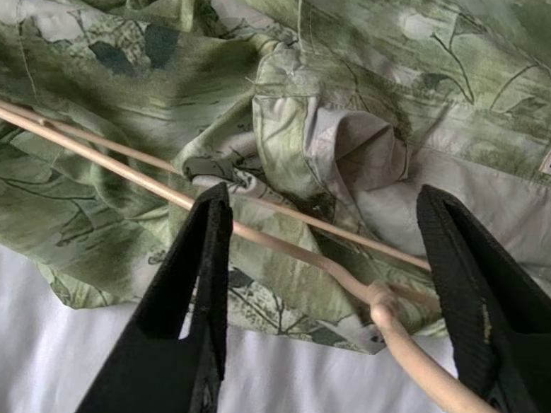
In this image, the depth of the spot at <216, 49> is roughly 9 inches.
The spot at <447, 112> lies at roughly 10 inches from the camera.
From the lens, the spot at <303, 10> is about 9 inches away.
